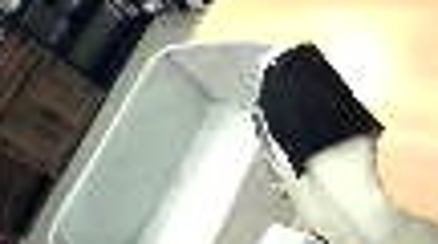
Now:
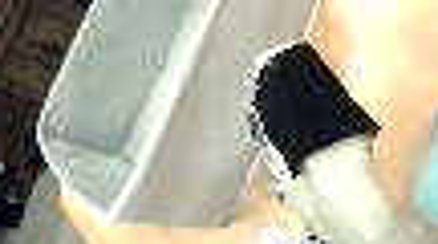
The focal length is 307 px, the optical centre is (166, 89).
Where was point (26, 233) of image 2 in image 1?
out of view
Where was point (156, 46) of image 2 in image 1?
[168, 160]
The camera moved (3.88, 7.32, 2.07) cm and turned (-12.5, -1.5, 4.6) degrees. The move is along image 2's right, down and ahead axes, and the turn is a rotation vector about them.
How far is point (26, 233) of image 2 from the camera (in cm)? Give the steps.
Match in image 1: out of view, so can't triangulate
Depth by eye ~ 233.1 cm
